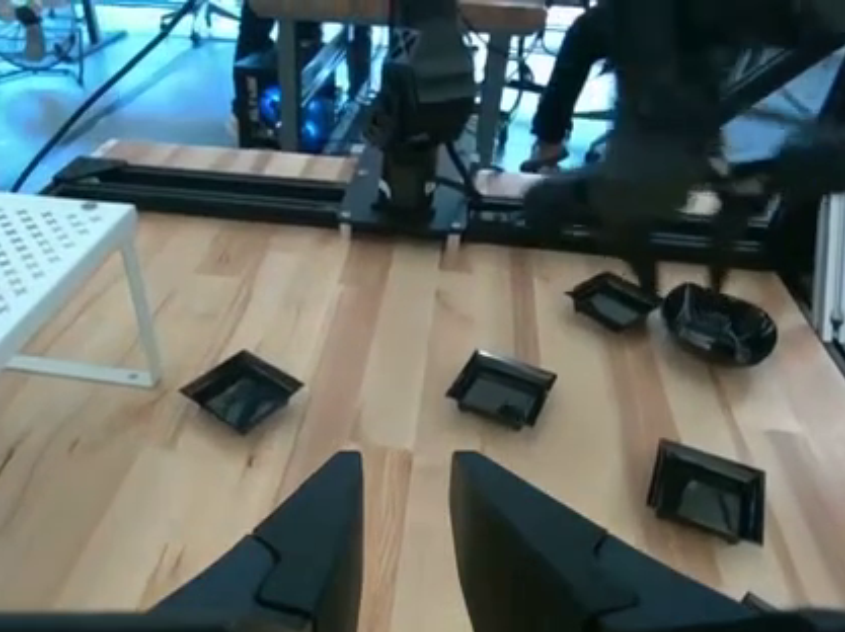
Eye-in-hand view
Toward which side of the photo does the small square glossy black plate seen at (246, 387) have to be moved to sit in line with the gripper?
right
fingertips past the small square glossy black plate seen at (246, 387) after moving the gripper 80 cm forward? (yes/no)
yes
